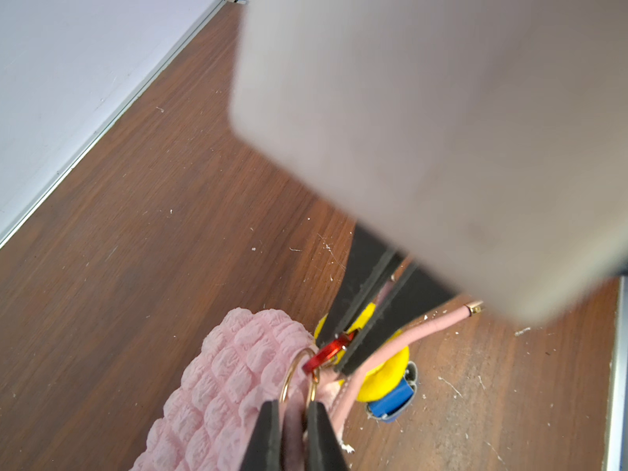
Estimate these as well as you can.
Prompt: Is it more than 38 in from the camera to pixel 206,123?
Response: Nope.

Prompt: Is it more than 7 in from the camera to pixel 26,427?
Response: Yep.

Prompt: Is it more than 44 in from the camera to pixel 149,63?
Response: Nope.

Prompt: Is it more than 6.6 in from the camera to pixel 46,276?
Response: Yep.

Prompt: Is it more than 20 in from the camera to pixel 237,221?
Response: Nope.

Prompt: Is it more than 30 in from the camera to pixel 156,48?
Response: Nope.

